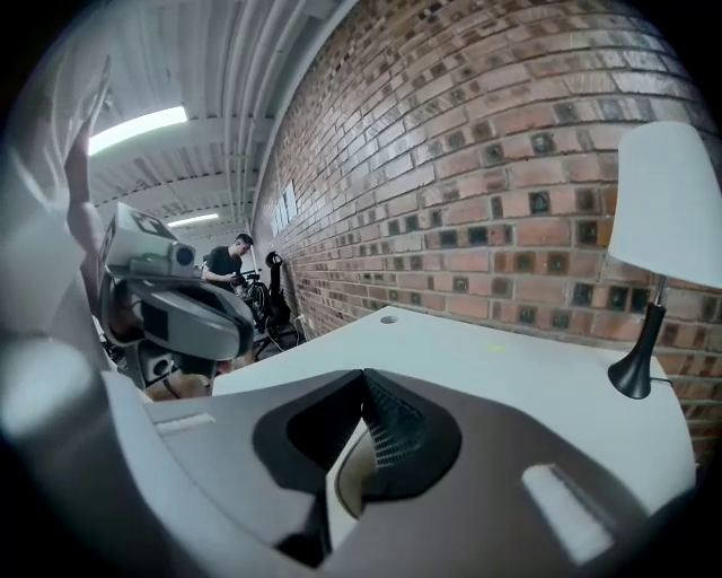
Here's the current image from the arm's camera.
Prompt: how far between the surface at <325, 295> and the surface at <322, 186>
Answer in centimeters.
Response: Approximately 66.9 cm.

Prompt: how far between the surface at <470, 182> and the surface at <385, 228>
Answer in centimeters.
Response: Approximately 30.9 cm.

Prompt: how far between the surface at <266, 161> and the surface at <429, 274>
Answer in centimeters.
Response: Approximately 251.1 cm.

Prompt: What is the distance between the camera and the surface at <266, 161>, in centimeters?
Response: Approximately 175.1 cm.

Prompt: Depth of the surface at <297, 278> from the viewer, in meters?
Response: Approximately 1.599 m.

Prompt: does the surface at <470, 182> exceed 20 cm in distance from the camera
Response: Yes.

